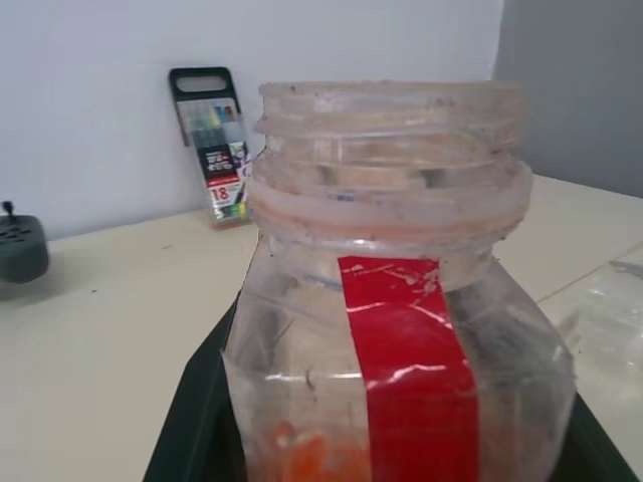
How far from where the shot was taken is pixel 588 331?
0.972ft

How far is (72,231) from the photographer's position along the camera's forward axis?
0.481m

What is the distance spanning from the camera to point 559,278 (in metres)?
0.370

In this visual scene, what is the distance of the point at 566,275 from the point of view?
0.375 meters

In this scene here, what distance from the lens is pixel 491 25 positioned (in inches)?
29.93

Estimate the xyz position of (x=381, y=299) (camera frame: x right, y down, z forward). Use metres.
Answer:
(0.009, 0.009, 0.063)

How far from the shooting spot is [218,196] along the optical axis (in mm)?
478

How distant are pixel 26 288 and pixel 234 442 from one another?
1.318 feet

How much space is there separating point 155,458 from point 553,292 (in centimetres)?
37.0

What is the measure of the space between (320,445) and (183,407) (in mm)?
23

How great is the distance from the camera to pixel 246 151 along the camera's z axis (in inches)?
19.86

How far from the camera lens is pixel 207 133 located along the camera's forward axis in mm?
488

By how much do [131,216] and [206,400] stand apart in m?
0.509

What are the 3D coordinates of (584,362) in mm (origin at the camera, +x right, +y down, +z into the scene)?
(179, 82, 268)

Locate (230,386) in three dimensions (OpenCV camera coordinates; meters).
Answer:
(-0.015, 0.023, 0.064)

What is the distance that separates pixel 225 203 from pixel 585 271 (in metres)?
0.391

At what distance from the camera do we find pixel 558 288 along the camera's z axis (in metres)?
0.355

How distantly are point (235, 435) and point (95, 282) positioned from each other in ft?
1.229

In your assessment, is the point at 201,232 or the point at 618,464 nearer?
the point at 618,464
